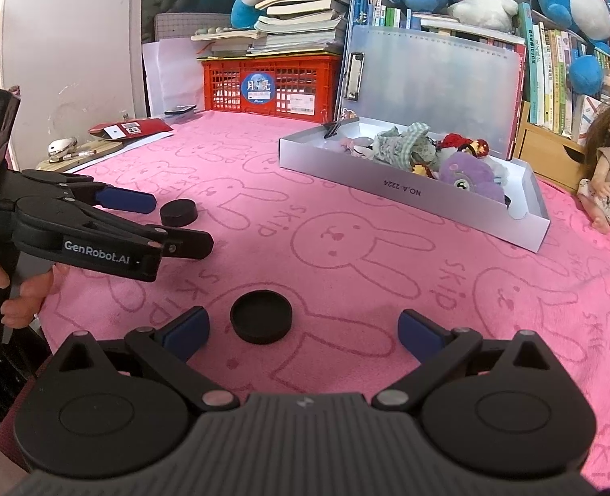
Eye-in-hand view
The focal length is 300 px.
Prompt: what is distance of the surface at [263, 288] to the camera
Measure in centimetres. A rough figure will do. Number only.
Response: 18

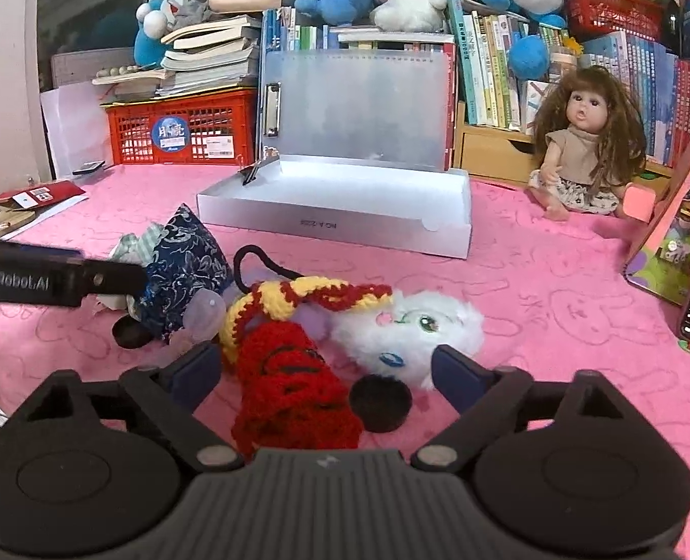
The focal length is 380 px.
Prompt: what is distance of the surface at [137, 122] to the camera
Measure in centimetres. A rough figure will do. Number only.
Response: 67

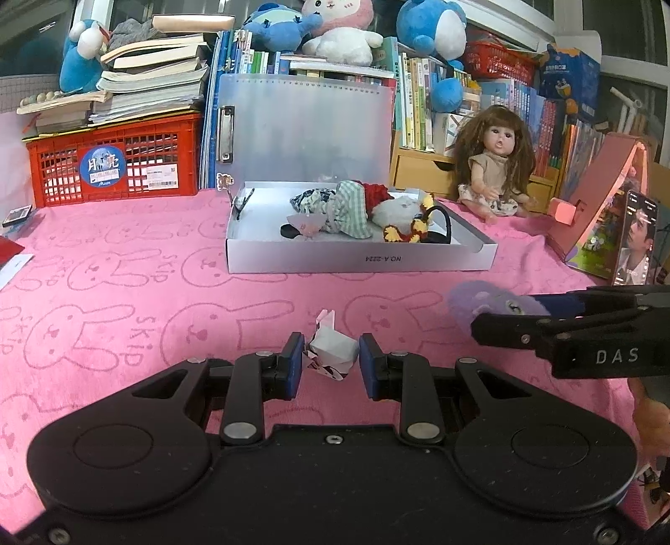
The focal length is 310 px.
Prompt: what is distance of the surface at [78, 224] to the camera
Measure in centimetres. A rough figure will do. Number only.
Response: 35

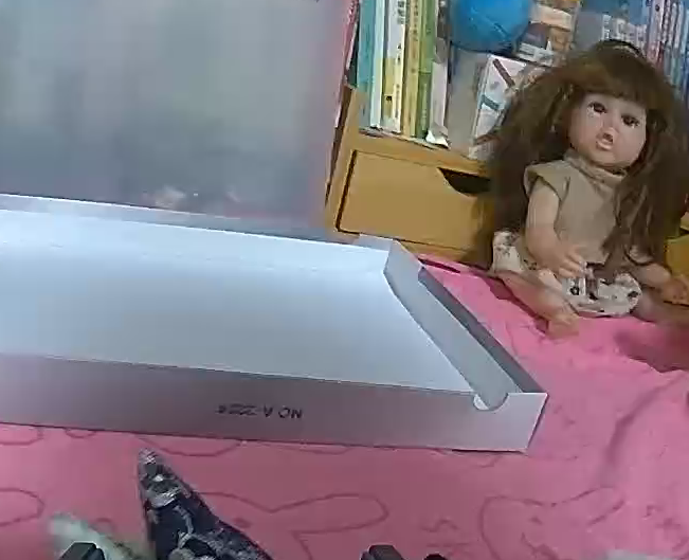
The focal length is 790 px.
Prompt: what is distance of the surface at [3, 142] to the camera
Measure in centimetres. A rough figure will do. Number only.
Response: 52

